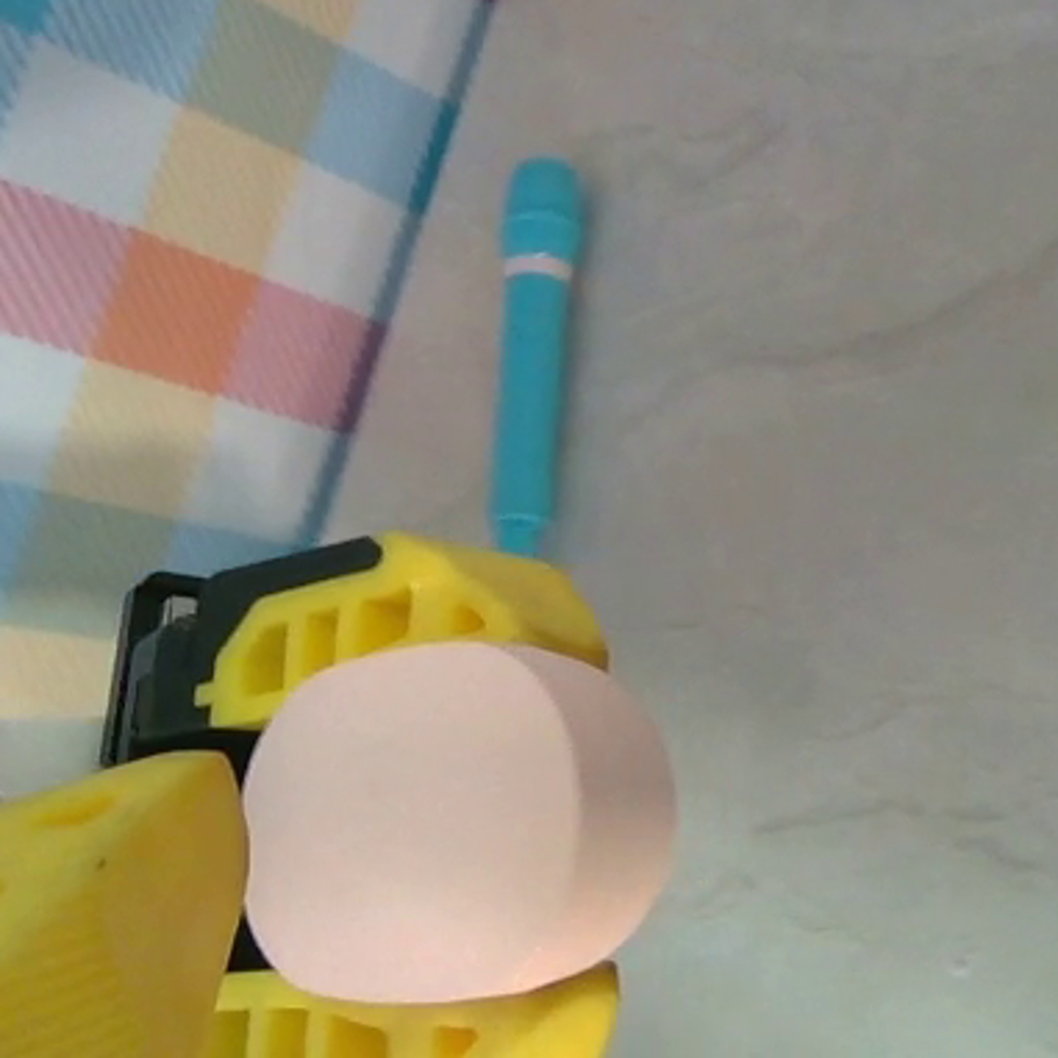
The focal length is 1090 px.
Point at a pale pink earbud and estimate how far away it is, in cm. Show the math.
Position in the image: (459, 806)
Opposite edges: (456, 642), (466, 997)
Span in pixels = sqrt((466 - 456)**2 + (997 - 642)**2) = 355 px
True span ~ 3.9 cm
Depth = focal length * true span / span in pixels = 1090 * 3.9 / 355 = 12.0 cm
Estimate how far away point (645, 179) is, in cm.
58.6
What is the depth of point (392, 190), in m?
0.812
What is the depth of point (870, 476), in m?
0.423
